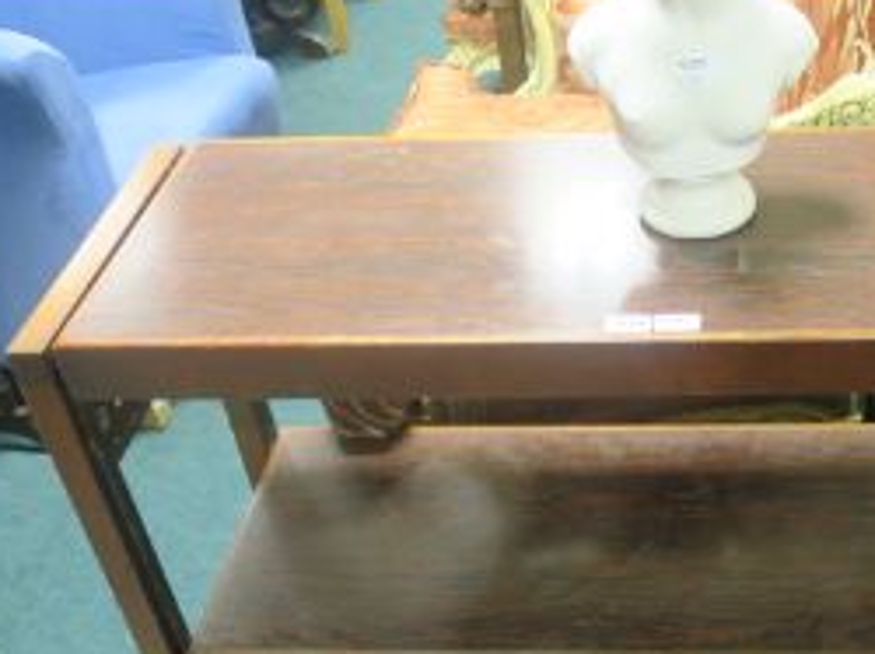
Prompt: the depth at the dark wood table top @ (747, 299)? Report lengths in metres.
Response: about 1.50 meters

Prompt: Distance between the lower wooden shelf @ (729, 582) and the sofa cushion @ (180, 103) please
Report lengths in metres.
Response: about 1.45 meters

